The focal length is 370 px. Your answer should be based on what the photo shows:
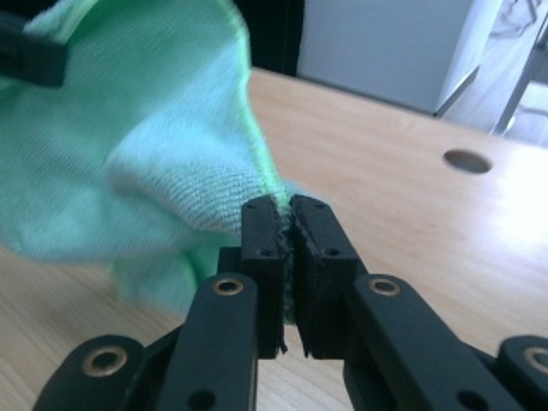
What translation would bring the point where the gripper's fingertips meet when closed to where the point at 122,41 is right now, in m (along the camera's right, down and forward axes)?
(-0.074, -0.084, 0.060)

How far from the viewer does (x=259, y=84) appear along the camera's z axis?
1.902 feet

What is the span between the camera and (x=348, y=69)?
6.691 ft

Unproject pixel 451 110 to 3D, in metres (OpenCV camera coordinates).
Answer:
(0.884, -0.477, 1.913)

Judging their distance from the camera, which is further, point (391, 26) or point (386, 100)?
point (386, 100)

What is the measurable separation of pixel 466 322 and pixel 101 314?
0.851 feet

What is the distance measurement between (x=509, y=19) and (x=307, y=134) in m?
3.604

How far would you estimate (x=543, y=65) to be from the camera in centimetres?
144.1

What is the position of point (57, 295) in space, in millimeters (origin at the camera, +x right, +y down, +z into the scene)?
(-163, 68, 269)

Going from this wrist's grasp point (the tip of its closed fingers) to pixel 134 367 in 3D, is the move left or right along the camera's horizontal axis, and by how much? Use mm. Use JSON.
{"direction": "left", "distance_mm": 22}

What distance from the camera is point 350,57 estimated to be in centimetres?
199.9

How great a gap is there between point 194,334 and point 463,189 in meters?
0.396

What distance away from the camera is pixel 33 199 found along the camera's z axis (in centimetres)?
17.9

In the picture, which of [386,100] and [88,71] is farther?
[386,100]

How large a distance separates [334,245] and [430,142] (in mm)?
431

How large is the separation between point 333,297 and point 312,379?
18.2cm

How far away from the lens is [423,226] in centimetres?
34.6

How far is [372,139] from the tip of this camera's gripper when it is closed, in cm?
38.0

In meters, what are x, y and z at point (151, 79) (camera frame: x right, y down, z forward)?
(-0.059, -0.061, 0.176)

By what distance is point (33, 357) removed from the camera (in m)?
0.232

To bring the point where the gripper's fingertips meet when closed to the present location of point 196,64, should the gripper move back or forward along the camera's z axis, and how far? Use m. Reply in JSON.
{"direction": "forward", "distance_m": 0.059}

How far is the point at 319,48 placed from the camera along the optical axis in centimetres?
206.9

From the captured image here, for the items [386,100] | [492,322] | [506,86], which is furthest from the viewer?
[506,86]

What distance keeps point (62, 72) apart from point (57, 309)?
0.174 m

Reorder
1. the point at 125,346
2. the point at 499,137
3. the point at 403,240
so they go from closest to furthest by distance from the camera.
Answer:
the point at 125,346
the point at 403,240
the point at 499,137

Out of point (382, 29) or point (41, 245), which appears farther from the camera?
point (382, 29)

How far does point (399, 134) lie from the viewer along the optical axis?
18.73 inches
